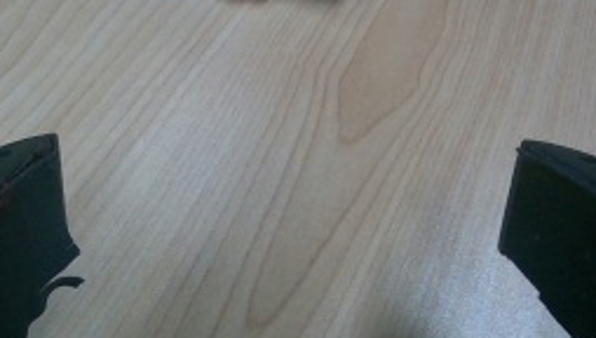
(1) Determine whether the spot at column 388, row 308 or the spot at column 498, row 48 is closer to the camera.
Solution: the spot at column 388, row 308
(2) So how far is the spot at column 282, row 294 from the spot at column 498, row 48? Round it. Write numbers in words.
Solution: eleven centimetres
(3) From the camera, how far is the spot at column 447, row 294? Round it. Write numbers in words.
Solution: thirteen centimetres
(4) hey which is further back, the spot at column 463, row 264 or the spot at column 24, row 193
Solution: the spot at column 463, row 264
